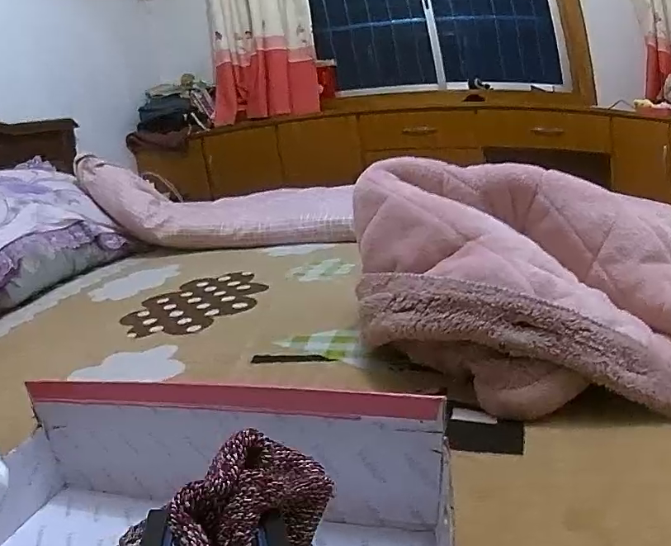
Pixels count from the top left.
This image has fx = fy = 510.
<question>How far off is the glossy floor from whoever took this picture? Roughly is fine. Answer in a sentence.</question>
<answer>I don't see a glossy floor.</answer>
<question>Where in the image do you see the box, and how far from the camera (in cm)?</question>
<answer>(235, 401), 26 cm</answer>
<question>Tell me the distance from the camera to point (63, 139). Roughly is fine. Tell me briefly.</question>
<answer>Close to 195 cm.</answer>
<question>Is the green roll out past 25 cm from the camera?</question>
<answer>I don't see the green roll anywhere in the frame.</answer>
